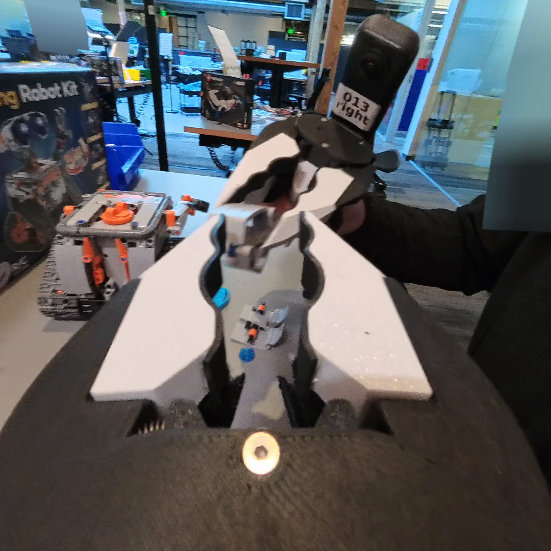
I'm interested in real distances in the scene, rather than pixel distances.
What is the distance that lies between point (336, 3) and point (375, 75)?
13.135 ft

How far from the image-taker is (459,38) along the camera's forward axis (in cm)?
328.4

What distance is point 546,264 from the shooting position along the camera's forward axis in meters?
0.265

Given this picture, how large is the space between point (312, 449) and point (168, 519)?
0.92 inches

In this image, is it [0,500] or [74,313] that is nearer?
[0,500]

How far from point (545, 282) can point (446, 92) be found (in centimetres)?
440.6

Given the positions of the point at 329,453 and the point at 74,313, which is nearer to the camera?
the point at 329,453

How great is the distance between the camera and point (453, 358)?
7.3cm

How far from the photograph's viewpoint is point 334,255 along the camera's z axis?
0.104m

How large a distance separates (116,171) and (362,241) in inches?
18.23

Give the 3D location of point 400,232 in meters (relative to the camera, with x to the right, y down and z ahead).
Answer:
(0.152, -0.057, 0.366)

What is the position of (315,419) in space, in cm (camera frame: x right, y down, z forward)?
(3.3, 12.0, 27.1)

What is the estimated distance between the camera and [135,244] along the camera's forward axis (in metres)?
0.279

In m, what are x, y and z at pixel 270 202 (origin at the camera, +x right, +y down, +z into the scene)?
(-0.004, -0.067, 0.257)

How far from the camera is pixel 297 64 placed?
90.04 inches

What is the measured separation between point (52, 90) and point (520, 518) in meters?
0.516

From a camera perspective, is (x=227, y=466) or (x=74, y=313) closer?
(x=227, y=466)

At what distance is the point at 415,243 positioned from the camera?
14.51 inches

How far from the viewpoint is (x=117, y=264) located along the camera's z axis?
29.4 centimetres

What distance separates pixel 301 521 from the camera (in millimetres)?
46

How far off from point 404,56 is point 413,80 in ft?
17.446
